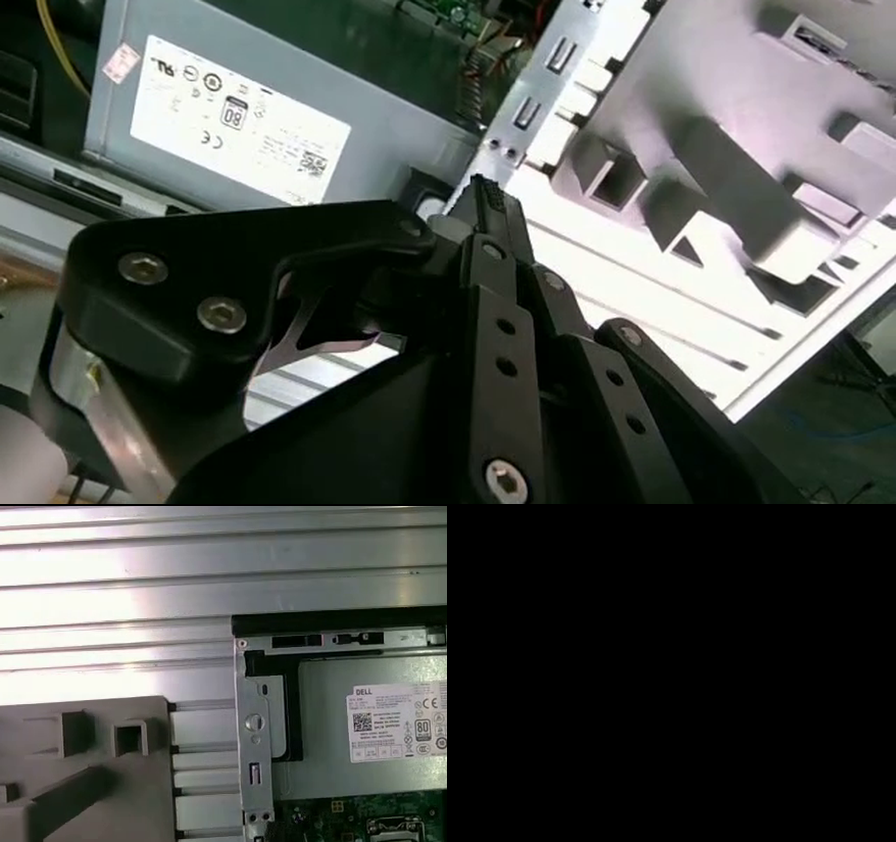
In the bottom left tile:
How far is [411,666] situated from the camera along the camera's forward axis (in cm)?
21.8

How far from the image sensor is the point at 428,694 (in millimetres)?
217

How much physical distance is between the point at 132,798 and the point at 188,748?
6.7 centimetres

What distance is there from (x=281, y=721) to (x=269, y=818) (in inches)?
2.02

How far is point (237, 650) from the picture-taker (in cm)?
21.6

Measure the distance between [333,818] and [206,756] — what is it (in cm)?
12.9

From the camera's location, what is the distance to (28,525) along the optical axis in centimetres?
40.4

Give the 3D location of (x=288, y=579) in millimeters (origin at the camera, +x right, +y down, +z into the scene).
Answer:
(62, -89, 383)

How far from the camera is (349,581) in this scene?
1.244 ft

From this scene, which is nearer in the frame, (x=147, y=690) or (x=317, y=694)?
(x=317, y=694)

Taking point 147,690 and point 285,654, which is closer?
point 285,654

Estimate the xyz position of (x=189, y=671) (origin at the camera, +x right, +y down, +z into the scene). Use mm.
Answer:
(-31, -2, 385)

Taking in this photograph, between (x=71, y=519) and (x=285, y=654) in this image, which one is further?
(x=71, y=519)

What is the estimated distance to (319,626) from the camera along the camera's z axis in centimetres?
21.2

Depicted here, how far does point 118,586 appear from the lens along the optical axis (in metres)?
0.39

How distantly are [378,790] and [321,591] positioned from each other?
8.55 inches

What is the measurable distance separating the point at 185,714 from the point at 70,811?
0.13 m

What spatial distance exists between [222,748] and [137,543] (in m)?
0.21

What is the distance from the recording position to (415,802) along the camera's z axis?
350 millimetres

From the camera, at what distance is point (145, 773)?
37.7cm

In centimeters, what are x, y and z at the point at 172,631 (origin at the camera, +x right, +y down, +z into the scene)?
(-4.7, -4.0, 38.8)
